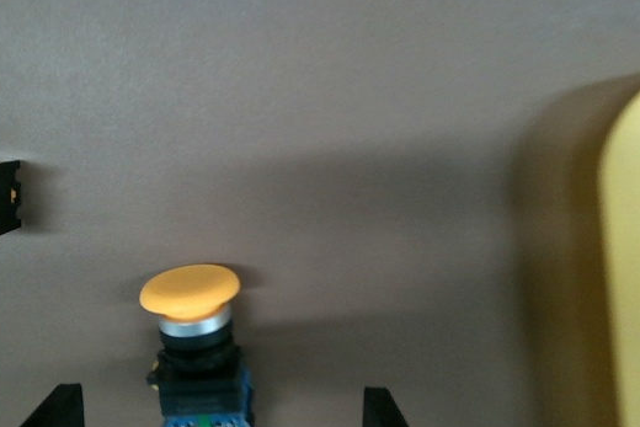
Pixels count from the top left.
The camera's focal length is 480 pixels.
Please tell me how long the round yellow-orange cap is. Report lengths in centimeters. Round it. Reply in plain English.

The estimated length of the round yellow-orange cap is 4cm.

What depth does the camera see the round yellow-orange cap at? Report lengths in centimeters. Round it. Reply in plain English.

In this image, the depth of the round yellow-orange cap is roughly 18cm.

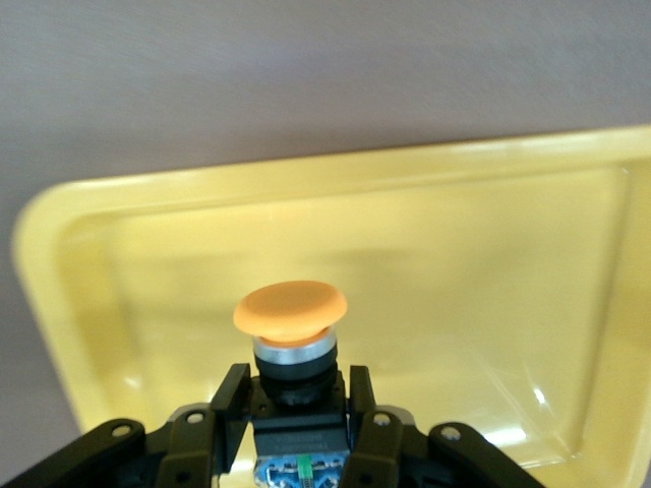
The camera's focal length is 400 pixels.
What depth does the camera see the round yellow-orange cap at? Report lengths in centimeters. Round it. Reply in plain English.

In this image, the depth of the round yellow-orange cap is roughly 13cm.

